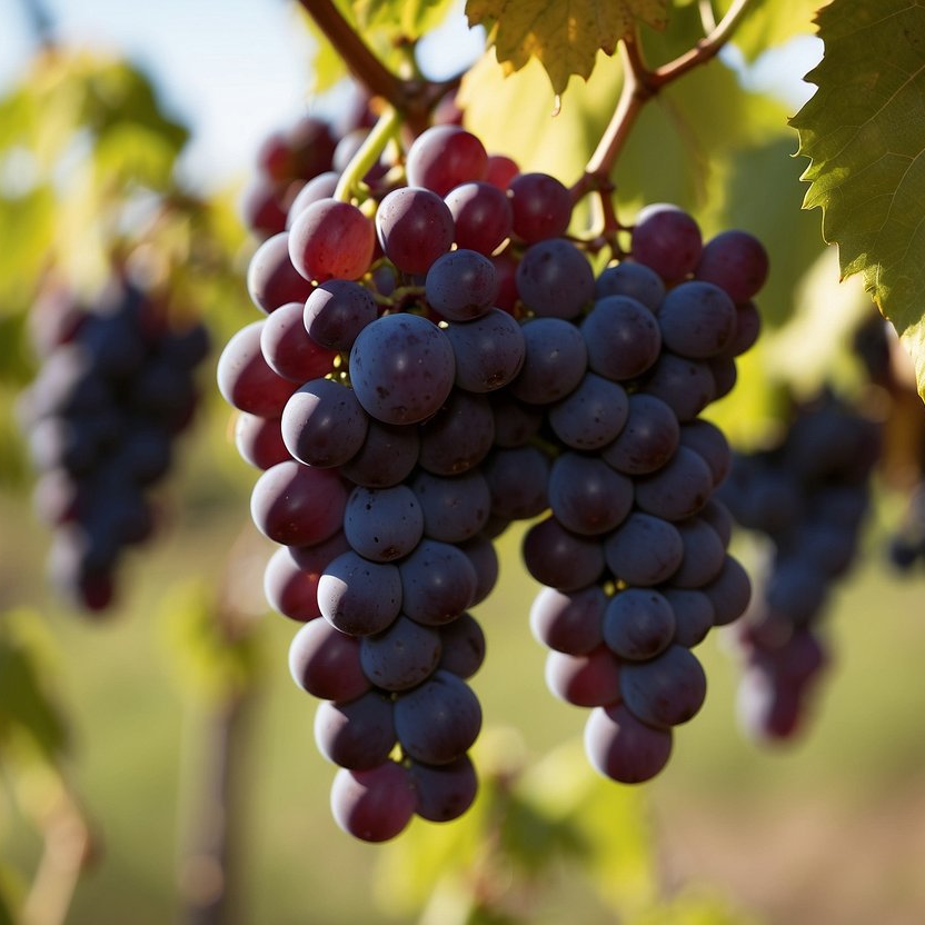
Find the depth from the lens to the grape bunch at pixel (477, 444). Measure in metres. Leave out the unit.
0.309
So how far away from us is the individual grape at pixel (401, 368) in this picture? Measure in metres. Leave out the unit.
0.290
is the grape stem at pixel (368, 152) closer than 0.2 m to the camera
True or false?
false
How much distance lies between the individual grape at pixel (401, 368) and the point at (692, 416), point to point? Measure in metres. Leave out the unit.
0.068
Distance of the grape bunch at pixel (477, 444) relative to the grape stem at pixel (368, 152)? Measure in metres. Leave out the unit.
0.065
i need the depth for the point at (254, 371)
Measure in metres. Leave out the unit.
0.313
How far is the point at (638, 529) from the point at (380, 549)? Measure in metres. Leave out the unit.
0.052
